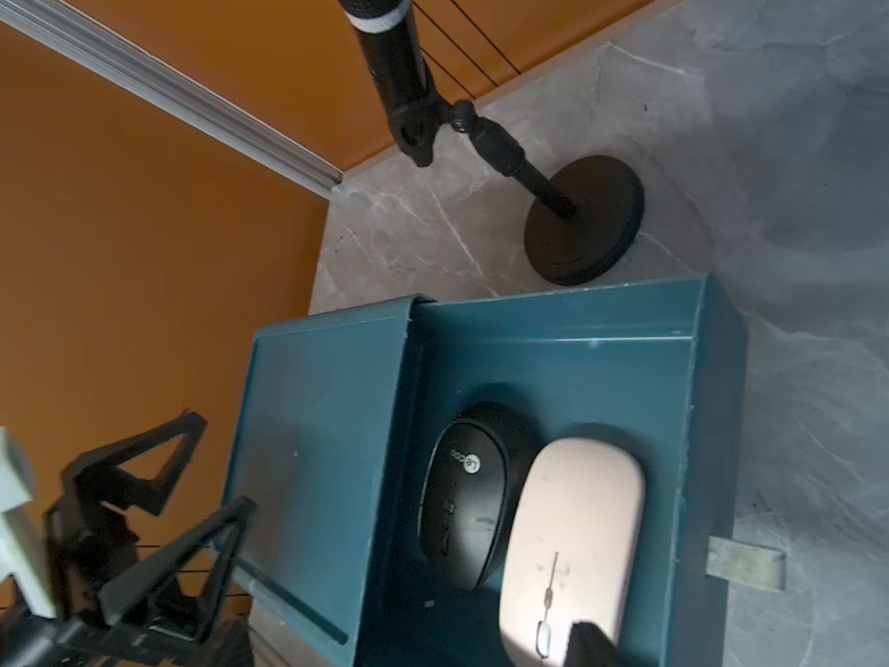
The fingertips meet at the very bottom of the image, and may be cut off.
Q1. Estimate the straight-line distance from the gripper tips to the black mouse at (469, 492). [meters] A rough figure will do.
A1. 0.17 meters

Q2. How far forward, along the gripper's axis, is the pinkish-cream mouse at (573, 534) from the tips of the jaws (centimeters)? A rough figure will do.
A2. 11 centimeters

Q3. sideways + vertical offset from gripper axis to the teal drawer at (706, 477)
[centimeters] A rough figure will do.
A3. Right: 11 centimeters, down: 2 centimeters

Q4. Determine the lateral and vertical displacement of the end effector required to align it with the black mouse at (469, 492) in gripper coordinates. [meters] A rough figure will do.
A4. Right: 0.03 meters, down: 0.08 meters

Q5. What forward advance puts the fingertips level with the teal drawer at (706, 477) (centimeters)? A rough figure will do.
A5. 8 centimeters

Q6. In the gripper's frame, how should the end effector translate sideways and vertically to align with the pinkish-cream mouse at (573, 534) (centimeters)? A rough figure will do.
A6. Right: 7 centimeters, down: 7 centimeters

